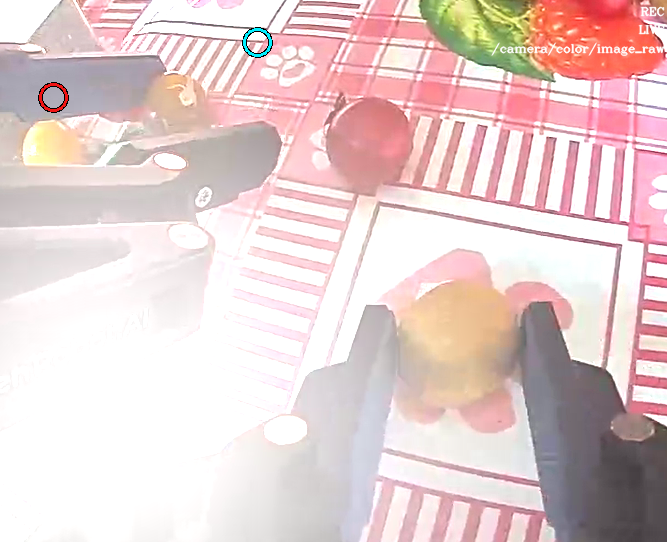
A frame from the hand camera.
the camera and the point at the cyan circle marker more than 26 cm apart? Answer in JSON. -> {"result": false}
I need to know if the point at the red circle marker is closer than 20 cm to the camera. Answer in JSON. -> {"result": true}
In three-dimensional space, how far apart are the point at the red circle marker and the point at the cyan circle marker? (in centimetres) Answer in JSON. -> {"result_cm": 7.8}
